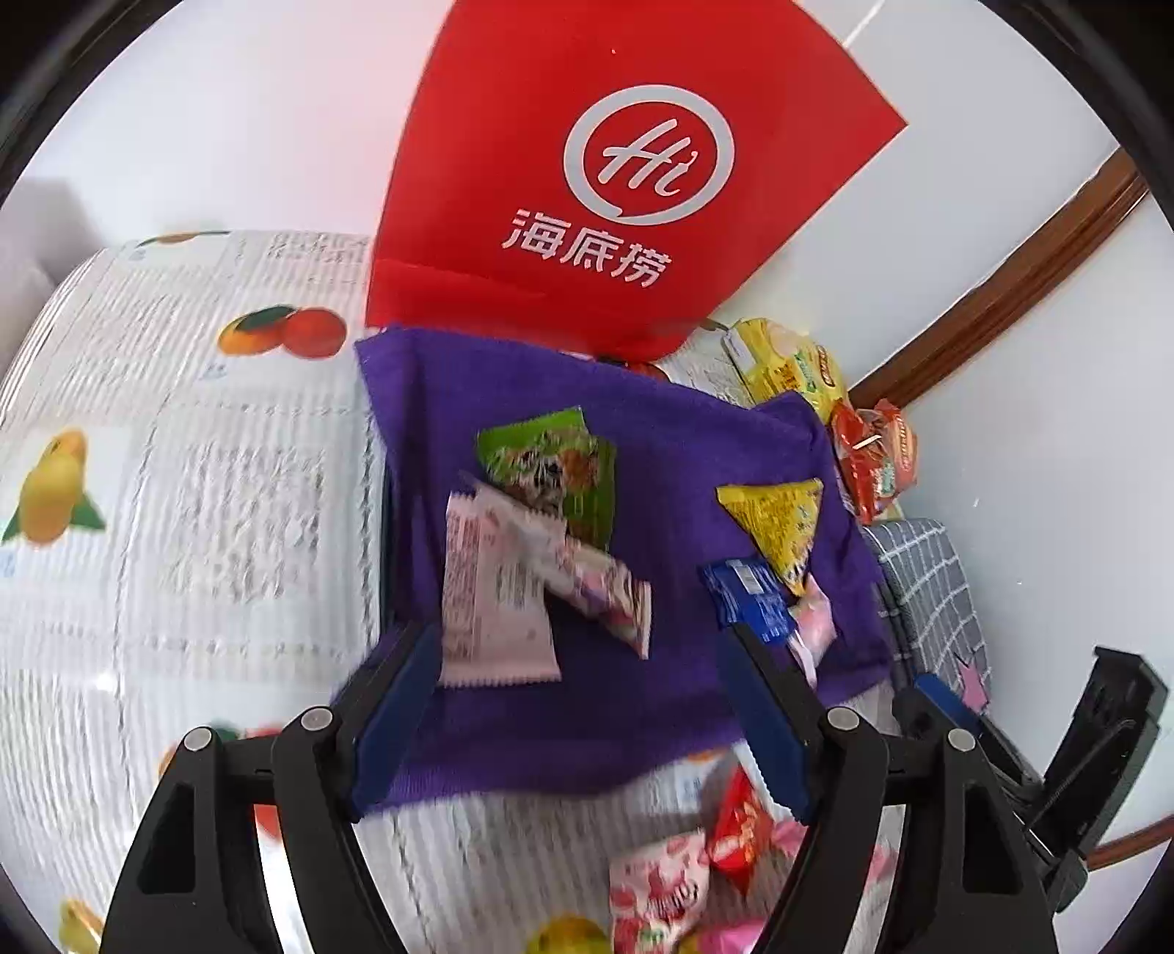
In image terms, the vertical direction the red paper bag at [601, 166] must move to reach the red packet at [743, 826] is down.
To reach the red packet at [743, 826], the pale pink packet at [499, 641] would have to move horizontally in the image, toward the right.
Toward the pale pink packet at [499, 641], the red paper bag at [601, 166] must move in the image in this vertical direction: down.
